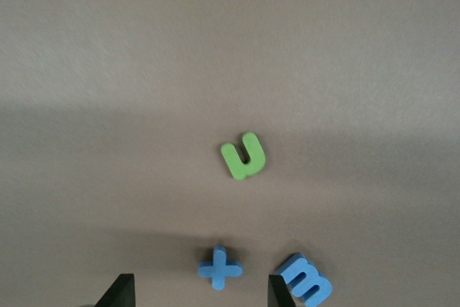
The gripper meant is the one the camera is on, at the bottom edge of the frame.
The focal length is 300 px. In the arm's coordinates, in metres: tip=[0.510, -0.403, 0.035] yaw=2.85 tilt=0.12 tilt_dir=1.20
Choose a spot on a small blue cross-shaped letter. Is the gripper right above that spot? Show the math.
Small blue cross-shaped letter: pixel (219, 269)
Spot straight below the gripper: (204, 268)
Error right in the picture ≈ 0.009 m
Error up in the picture ≈ 0.000 m
Picture right, in the arm's axes = (cos(yaw), sin(yaw)) = (cos(2.85), sin(2.85)) = (-0.958, 0.287)
Picture up, in the arm's axes = (-sin(yaw), cos(yaw)) = (-0.287, -0.958)
Move = error right × picture right + error up × picture up = 0.009 × (-0.958, 0.287) + 0.000 × (-0.287, -0.958) = (-0.009, 0.003) m
New position = tip + move = (0.510, -0.403) + (-0.009, 0.003) = (0.501, -0.400) m
Length of the move = √((-0.009)² + 0.003²) = 0.009 m
Lined up (within 0.02 m)? 0.009 < 0.02, so yes
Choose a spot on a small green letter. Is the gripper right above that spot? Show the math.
Small green letter: pixel (241, 170)
Spot straight below the gripper: (204, 268)
Error right in the picture ≈ 0.025 m
Error up in the picture ≈ 0.066 m
Picture right, in the arm's axes = (cos(yaw), sin(yaw)) = (cos(2.85), sin(2.85)) = (-0.958, 0.287)
Picture up, in the arm's axes = (-sin(yaw), cos(yaw)) = (-0.287, -0.958)
Move = error right × picture right + error up × picture up = 0.025 × (-0.958, 0.287) + 0.066 × (-0.287, -0.958) = (-0.043, -0.056) m
New position = tip + move = (0.510, -0.403) + (-0.043, -0.056) = (0.467, -0.459) m
Length of the move = √((-0.043)² + (-0.056)²) = 0.071 m
Lined up (within 0.02 m)? 0.071 ≥ 0.02, so no
